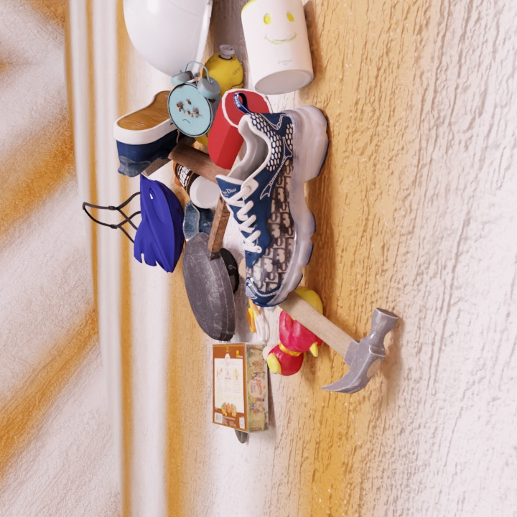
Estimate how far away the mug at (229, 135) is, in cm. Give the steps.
Opposite edges: (260, 93), (213, 162)
True size across the view ≈ 13.1 cm
Size in the image = √((260 − 213)² + (162 − 93)²) = 83 px
Focal length ≈ 660 px
Distance = focal length × true size / size in the image = 660 × 13.1 / 83 = 104.2 cm
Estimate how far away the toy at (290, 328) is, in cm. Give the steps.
Opposite edges: (312, 289), (284, 375)
True size across the view ≈ 12.5 cm
Size in the image = √((312 − 284)² + (375 − 289)²) = 90 px
Distance = focal length × true size / size in the image = 660 × 12.5 / 90 = 91.7 cm
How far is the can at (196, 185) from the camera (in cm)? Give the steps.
Opposite edges: (175, 178), (219, 198)
True size across the view ≈ 9.2 cm
Size in the image = √((219 − 175)² + (198 − 178)²) = 48 px
Distance = focal length × true size / size in the image = 660 × 9.2 / 48 = 126.5 cm
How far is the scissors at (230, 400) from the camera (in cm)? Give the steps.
Opposite edges: (235, 347), (241, 443)
True size across the view ≈ 17.9 cm
Size in the image = √((241 − 235)² + (443 − 347)²) = 96 px
Distance = focal length × true size / size in the image = 660 × 17.9 / 96 = 123.1 cm
